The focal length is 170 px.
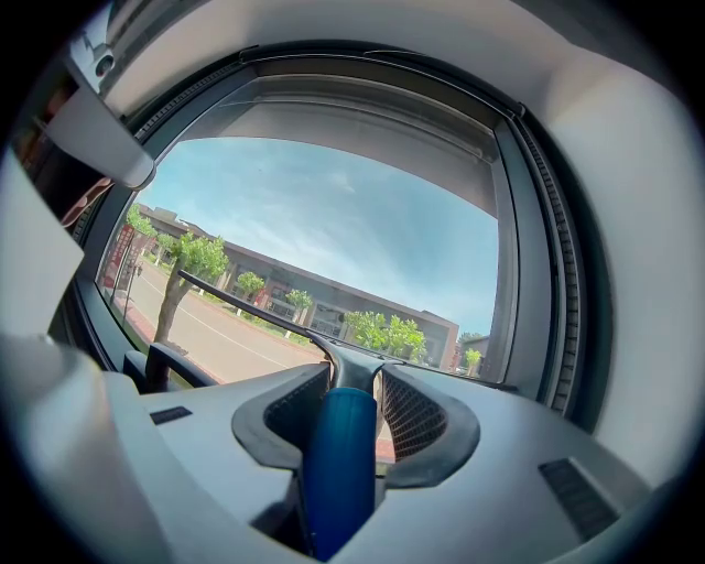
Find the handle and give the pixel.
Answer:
(339,464)

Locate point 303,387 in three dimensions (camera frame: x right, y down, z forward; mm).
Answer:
(-25, 48, 70)

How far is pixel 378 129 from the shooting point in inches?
13.85

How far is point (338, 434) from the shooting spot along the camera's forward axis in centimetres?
6.2

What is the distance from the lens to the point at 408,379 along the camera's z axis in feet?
0.252

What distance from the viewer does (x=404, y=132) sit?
351mm

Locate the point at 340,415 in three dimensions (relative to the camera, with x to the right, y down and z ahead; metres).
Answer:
(-0.008, 0.065, 0.070)

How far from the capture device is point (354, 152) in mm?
346

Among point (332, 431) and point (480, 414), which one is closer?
point (480, 414)

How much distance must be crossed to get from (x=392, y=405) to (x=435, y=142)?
1.843 ft

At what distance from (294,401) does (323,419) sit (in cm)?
2.3

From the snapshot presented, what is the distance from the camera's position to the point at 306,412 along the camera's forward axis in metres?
0.071

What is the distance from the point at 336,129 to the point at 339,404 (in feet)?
1.817

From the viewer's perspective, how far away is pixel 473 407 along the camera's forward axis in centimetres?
4.6

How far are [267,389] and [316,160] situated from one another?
45.8 centimetres

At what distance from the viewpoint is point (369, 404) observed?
0.078m
